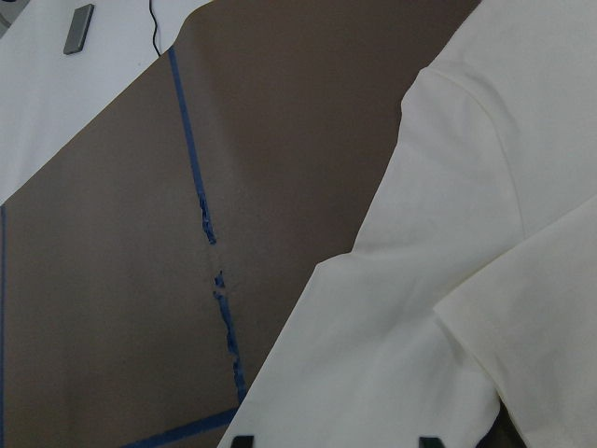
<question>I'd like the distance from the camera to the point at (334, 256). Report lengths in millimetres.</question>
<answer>I'd say 336 mm.</answer>
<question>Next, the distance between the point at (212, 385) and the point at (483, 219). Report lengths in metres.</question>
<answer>approx 0.274 m</answer>
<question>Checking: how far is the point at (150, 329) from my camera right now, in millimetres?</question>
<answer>Roughly 465 mm.</answer>
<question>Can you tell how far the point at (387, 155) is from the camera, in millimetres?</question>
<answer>Its depth is about 324 mm.</answer>
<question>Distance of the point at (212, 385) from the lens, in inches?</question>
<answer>15.5 in.</answer>
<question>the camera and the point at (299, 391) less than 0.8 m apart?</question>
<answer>Yes.</answer>
